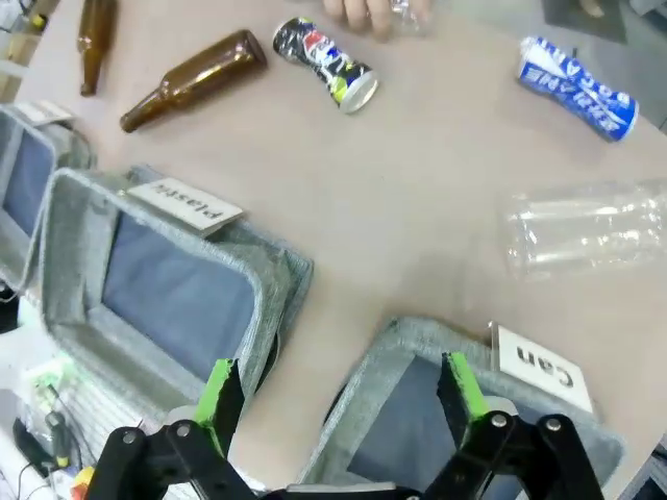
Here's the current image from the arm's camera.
Does the spot at pixel [627, 156] lie farther from the camera than the spot at pixel [162, 373]?
No

What's the camera depth reading for the spot at pixel [500, 23]?
About 12.8 inches

Is the spot at pixel [507, 114] less than 9 inches out from the lens?
No

